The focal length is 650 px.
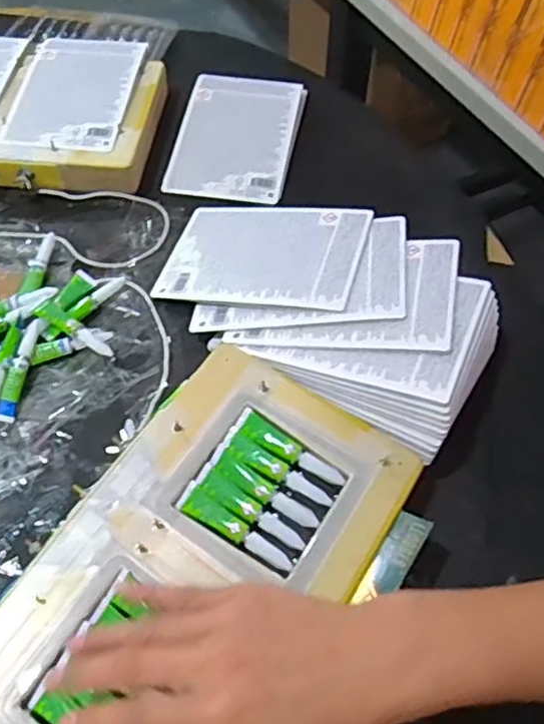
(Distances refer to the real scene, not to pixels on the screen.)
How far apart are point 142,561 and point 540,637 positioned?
220mm

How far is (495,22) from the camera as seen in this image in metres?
0.650

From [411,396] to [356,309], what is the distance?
3.23 inches

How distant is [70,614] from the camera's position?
1.286 feet

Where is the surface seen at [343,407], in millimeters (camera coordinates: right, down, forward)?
(49, 30, 460)

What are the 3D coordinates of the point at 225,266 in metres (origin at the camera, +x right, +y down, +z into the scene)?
(-0.039, -0.081, 0.545)

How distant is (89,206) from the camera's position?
608 millimetres

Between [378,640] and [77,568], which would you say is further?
[77,568]

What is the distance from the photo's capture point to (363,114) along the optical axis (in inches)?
26.07

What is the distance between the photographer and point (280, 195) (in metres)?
0.609

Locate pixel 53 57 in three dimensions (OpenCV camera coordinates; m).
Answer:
(-0.229, -0.319, 0.645)

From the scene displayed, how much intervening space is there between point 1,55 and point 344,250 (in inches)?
17.39

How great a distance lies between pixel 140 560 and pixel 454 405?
0.222m

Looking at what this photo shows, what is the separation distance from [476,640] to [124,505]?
0.714 ft

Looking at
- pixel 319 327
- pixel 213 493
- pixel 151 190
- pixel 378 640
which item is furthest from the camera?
pixel 151 190

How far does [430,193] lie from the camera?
0.594 m

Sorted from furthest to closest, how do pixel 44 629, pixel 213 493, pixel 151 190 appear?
1. pixel 151 190
2. pixel 213 493
3. pixel 44 629

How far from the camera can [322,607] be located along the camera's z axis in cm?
33.8

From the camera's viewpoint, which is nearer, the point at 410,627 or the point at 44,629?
the point at 410,627

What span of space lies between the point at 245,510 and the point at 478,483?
17.1cm

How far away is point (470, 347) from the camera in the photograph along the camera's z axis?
0.467 metres

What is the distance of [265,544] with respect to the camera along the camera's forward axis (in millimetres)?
420
